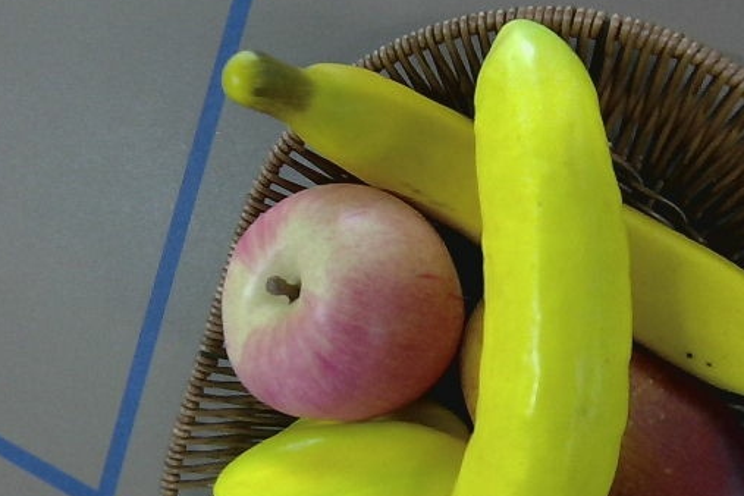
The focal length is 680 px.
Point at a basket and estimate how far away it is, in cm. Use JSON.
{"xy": [716, 157], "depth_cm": 23.1}
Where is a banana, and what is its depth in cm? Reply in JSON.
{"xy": [706, 314], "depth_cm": 20.1}
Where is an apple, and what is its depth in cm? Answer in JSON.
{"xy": [342, 297], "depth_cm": 20.7}
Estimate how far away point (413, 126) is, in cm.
22.5
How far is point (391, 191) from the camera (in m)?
0.235
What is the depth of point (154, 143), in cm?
33.2
